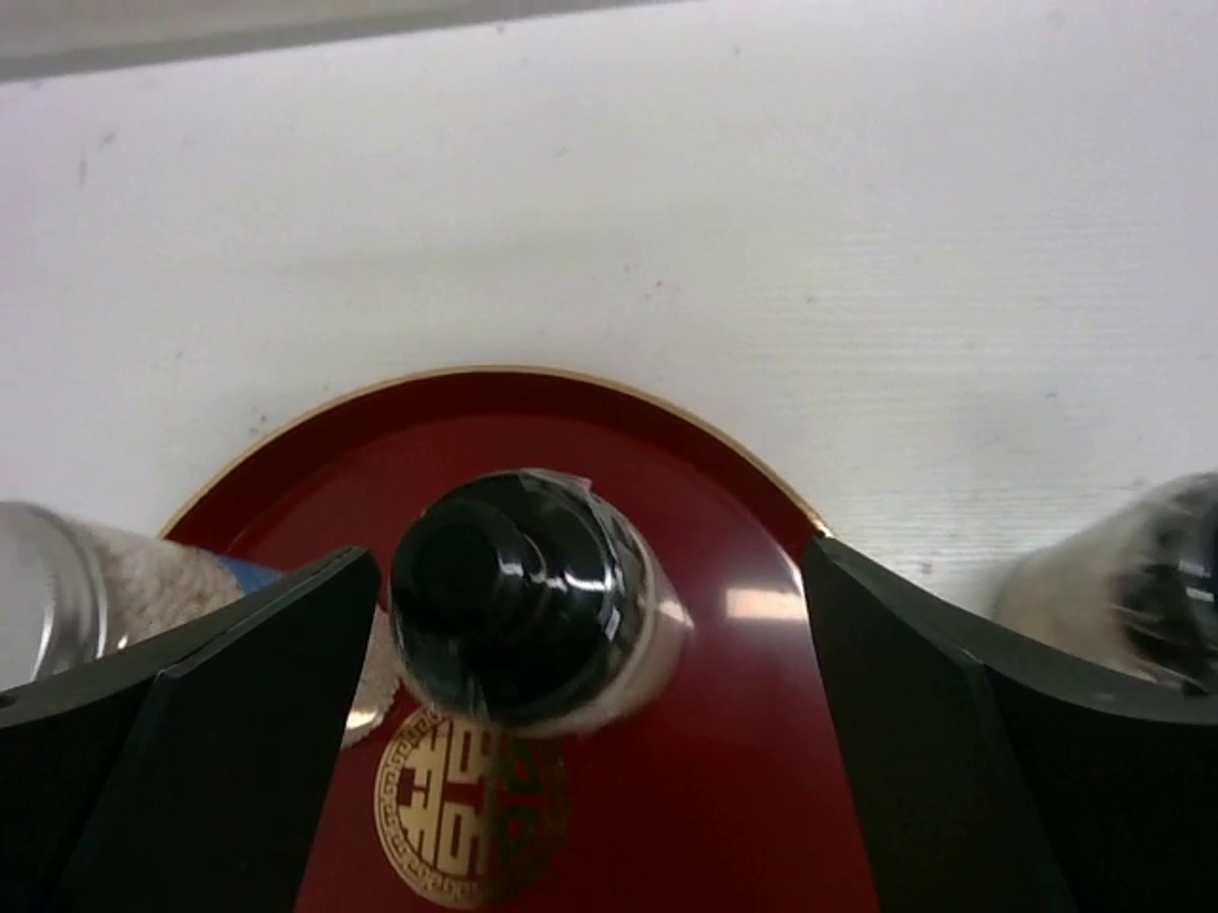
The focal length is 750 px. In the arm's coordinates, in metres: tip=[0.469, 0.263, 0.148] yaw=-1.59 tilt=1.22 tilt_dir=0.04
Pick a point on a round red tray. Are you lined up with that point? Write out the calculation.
Round red tray: pixel (708, 803)
Where the gripper would land, going straight down: (593, 566)
Gap right in the image: about 0.014 m
Gap up in the image: about -0.055 m
Image right, in the arm's axes = (cos(yaw), sin(yaw)) = (cos(-1.59), sin(-1.59)) = (-0.019, -1.000)
Image up, in the arm's axes = (-sin(yaw), cos(yaw)) = (1.000, -0.019)
Move = gap right * image right + gap up * image up = 0.014 * (-0.019, -1.000) + (-0.055) * (1.000, -0.019) = (-0.055, -0.013) m
Target = tip + move = (0.469, 0.263) + (-0.055, -0.013) = (0.414, 0.250) m
Distance to move = sqrt((-0.055)^2 + (-0.013)^2) = 0.057 m
Lined up (within 0.02 m)? 0.057 >= 0.02, so no
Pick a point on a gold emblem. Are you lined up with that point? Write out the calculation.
Gold emblem: pixel (471, 799)
Where the gripper would land, going straight down: (593, 566)
Gap right in the image: about -0.067 m
Gap up in the image: about -0.054 m
Image right, in the arm's axes = (cos(yaw), sin(yaw)) = (cos(-1.59), sin(-1.59)) = (-0.019, -1.000)
Image up, in the arm's axes = (-sin(yaw), cos(yaw)) = (1.000, -0.019)
Move = gap right * image right + gap up * image up = -0.067 * (-0.019, -1.000) + (-0.054) * (1.000, -0.019) = (-0.053, 0.068) m
Target = tip + move = (0.469, 0.263) + (-0.053, 0.068) = (0.416, 0.331) m
Distance to move = sqrt((-0.053)^2 + 0.068^2) = 0.086 m
Lined up (within 0.02 m)? 0.086 >= 0.02, so no
